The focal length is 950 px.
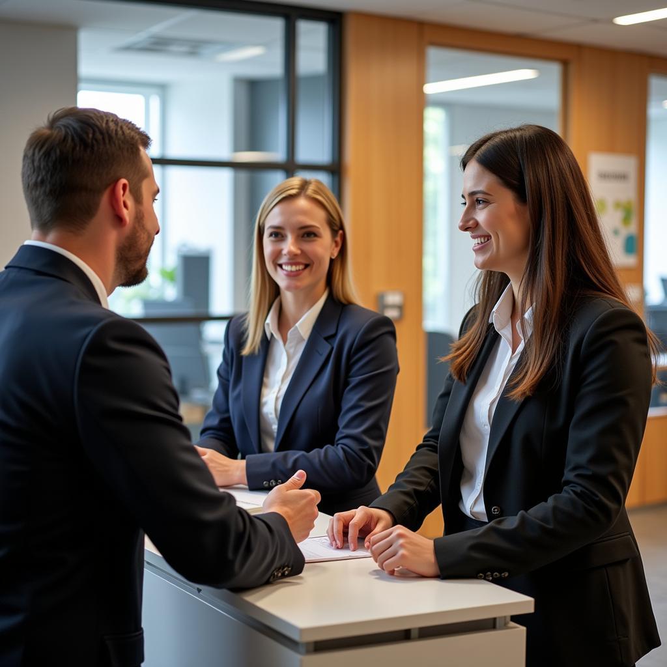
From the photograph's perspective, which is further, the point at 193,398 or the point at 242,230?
the point at 242,230

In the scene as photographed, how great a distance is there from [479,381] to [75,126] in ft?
3.54

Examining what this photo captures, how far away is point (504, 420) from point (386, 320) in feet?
3.04

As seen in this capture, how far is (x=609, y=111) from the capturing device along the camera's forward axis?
20.9 feet

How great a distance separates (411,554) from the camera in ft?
5.99

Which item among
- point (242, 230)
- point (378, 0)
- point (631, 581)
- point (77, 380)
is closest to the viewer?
point (77, 380)

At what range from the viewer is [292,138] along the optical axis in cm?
528

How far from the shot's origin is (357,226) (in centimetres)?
539

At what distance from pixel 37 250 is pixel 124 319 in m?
0.24

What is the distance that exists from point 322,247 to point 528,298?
3.47ft

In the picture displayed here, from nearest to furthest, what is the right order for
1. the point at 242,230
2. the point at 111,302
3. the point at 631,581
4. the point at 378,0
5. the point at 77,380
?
the point at 77,380, the point at 631,581, the point at 378,0, the point at 111,302, the point at 242,230

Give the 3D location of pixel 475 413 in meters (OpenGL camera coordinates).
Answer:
(0.32, -0.18, -2.15)

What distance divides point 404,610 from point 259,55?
4.86 meters

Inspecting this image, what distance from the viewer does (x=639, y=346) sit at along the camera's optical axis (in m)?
1.90

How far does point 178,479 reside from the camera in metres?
1.51

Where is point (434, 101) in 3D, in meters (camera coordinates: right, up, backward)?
(1.03, 2.35, -9.70)

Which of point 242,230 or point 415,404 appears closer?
point 415,404

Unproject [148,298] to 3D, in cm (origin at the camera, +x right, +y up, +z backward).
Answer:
(-140, 27, -721)

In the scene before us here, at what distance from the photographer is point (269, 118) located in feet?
23.9

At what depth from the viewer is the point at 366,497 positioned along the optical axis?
111 inches

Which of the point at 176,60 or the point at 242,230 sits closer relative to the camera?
the point at 176,60

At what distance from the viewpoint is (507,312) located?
220cm

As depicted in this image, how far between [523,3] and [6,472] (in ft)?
14.2
